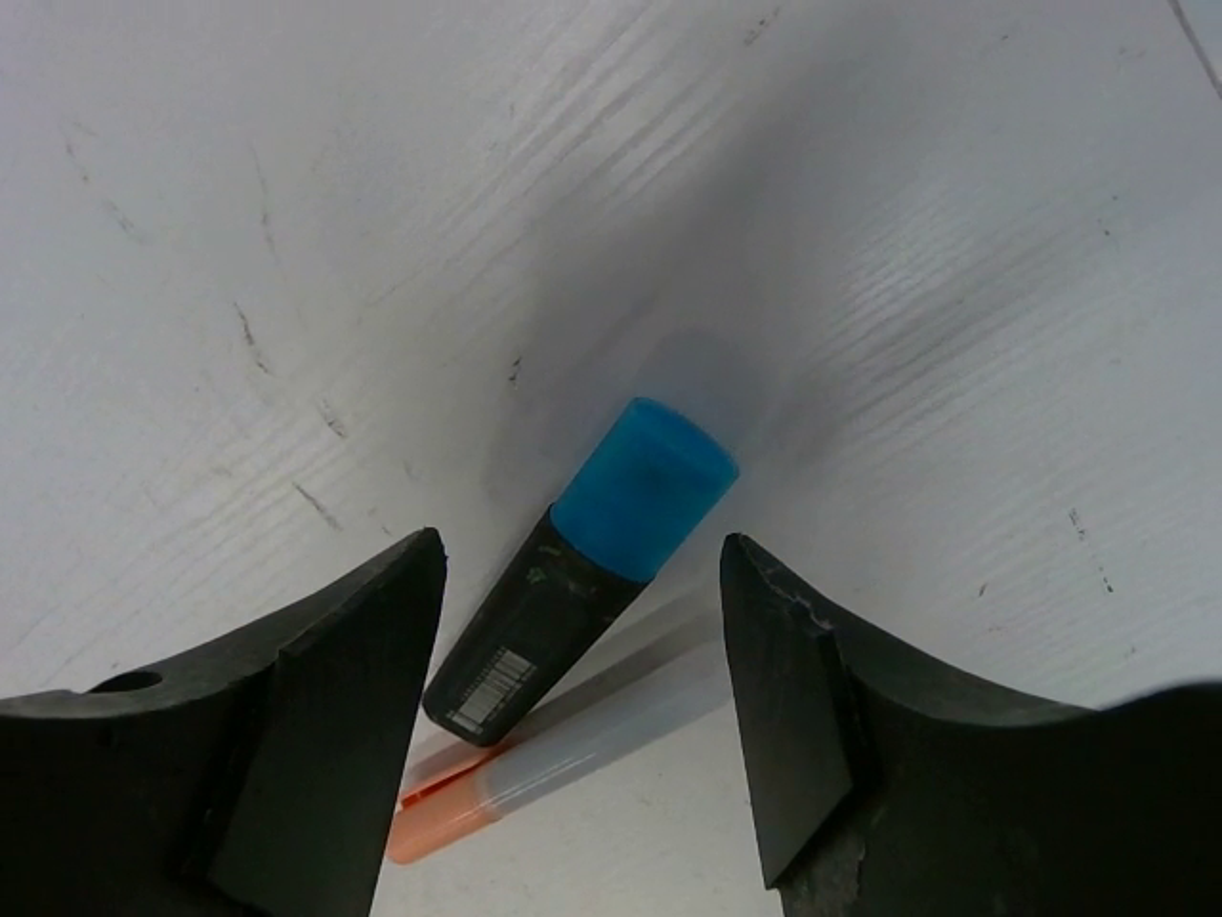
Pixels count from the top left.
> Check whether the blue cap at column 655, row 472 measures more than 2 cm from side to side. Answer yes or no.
Yes.
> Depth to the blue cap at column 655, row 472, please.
14.7 cm.
